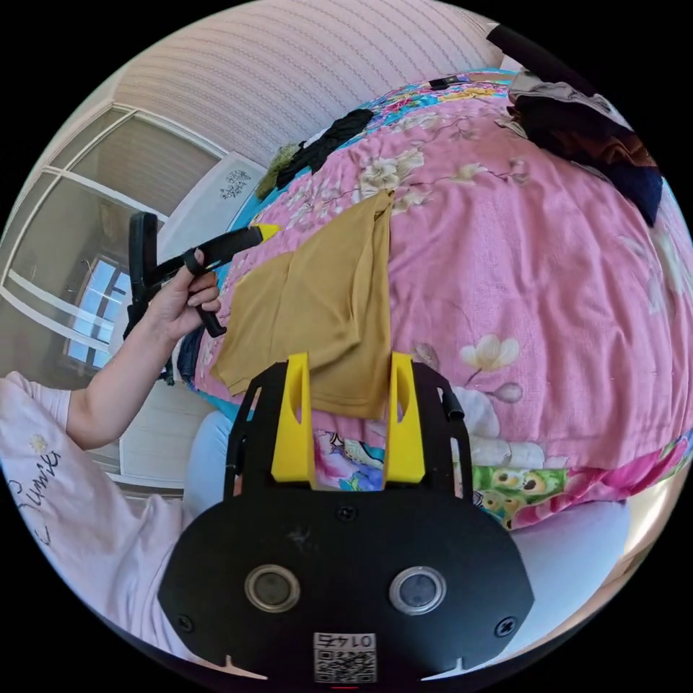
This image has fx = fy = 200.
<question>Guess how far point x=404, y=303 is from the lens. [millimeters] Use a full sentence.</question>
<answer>Point x=404, y=303 sits 174 mm from the camera.</answer>
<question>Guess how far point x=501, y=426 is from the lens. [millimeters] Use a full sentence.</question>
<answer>Point x=501, y=426 sits 107 mm from the camera.</answer>
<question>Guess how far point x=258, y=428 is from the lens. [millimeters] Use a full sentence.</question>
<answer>Point x=258, y=428 sits 73 mm from the camera.</answer>
